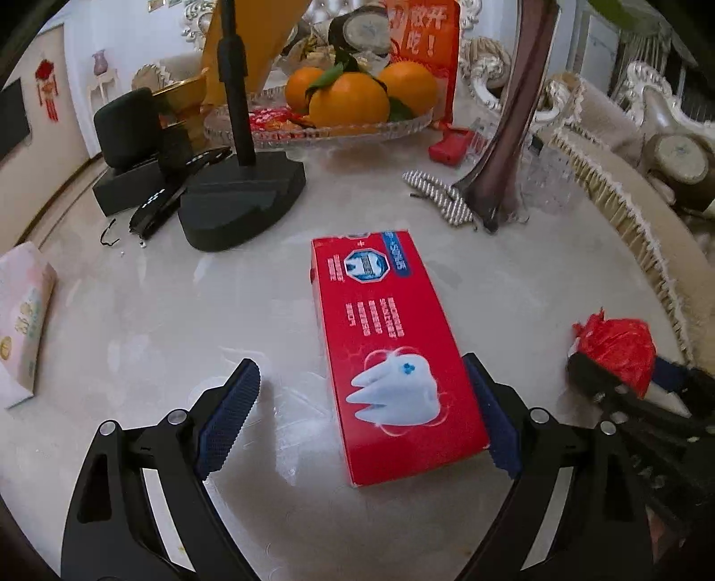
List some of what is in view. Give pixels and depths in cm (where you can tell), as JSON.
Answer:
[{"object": "marble table", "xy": [179, 313], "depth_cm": 13.8}, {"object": "tissue pack", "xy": [23, 322]}, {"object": "red toothpaste box", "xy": [393, 353], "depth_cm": 9.2}]

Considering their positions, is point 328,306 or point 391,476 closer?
point 391,476

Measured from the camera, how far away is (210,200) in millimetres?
175

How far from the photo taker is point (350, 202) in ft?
0.676

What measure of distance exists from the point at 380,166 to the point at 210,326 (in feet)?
0.677

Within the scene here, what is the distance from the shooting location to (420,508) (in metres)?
0.084

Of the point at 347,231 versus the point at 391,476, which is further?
the point at 347,231

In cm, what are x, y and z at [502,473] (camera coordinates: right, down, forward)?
(6.6, 8.4, 9.1)

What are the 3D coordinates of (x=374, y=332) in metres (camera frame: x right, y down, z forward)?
(0.006, 0.015, 0.097)

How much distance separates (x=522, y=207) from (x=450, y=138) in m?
0.136

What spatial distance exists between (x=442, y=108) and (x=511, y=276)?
26.7 cm

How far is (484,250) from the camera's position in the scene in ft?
0.584

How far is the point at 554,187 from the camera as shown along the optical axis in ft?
0.698

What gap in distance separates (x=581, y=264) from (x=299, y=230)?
0.768 feet

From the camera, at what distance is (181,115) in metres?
0.239

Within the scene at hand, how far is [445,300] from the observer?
15.0cm

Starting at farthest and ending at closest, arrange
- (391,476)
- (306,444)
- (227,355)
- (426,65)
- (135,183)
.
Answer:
(426,65) > (135,183) > (227,355) > (306,444) > (391,476)

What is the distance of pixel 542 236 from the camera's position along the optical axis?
0.195m
